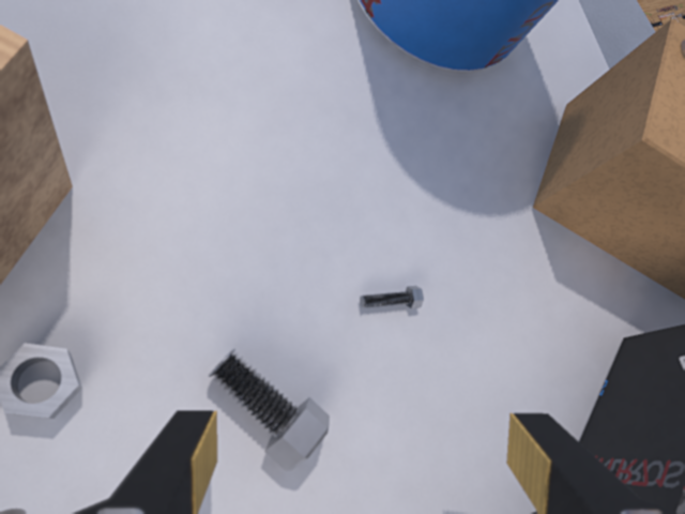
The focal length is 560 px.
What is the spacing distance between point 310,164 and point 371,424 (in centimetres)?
8.2

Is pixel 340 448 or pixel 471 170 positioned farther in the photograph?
pixel 471 170

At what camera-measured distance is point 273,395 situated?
0.145 metres

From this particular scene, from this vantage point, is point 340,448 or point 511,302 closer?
point 340,448

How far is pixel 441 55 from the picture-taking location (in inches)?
7.81

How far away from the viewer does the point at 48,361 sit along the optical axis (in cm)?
14.0

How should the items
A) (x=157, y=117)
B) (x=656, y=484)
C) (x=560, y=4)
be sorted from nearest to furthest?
(x=656, y=484) < (x=157, y=117) < (x=560, y=4)

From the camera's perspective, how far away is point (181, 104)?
0.173m

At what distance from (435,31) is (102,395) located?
15.1 centimetres

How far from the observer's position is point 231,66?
183 mm

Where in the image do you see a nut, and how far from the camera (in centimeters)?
[26, 361], 13.4 centimeters

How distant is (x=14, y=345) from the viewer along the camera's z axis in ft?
0.459

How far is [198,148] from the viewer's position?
17.1 centimetres

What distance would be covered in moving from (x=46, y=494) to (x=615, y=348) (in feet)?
0.588

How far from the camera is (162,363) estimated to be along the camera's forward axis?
149mm

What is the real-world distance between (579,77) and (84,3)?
18.7 centimetres

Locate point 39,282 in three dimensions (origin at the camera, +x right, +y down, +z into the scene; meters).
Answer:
(-0.079, 0.007, 0.146)

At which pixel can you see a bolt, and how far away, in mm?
(390,299), 170 mm

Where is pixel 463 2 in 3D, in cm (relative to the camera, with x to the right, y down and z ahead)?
(3.8, -7.9, 17.6)
